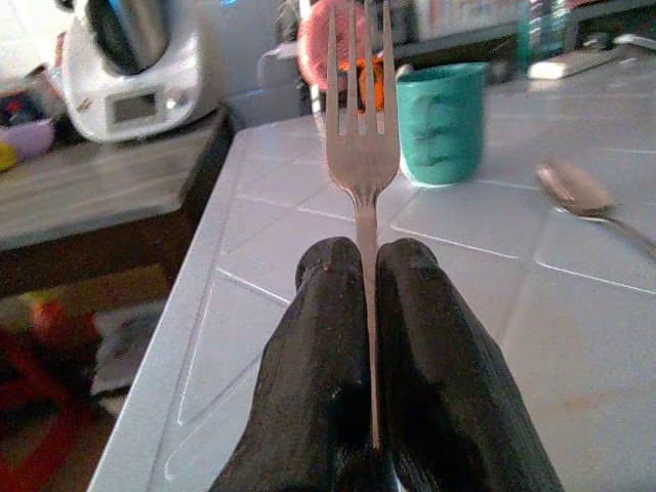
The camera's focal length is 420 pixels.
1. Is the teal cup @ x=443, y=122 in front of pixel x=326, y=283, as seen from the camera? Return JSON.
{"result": false}
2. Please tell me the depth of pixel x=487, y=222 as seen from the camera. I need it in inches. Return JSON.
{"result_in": 11.5}
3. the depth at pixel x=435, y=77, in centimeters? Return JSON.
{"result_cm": 36.7}
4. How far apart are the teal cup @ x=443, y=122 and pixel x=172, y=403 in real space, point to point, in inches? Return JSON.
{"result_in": 10.5}
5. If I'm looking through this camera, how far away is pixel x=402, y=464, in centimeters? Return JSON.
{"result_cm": 6.8}
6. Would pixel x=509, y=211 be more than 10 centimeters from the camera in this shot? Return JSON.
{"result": true}
